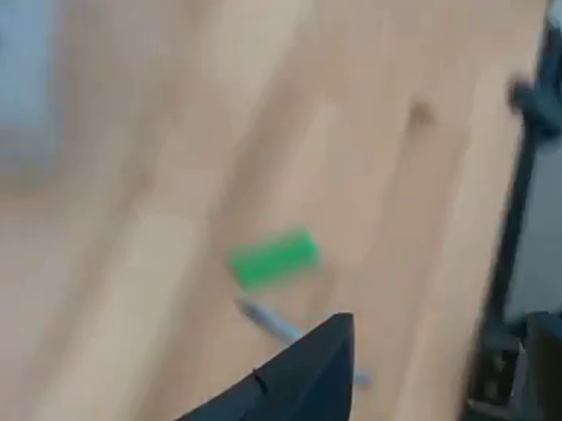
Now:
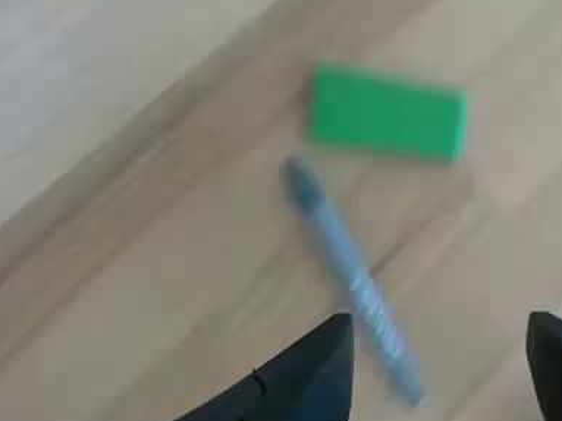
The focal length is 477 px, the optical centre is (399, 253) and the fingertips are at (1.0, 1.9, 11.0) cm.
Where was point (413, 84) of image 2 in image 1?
[280, 236]
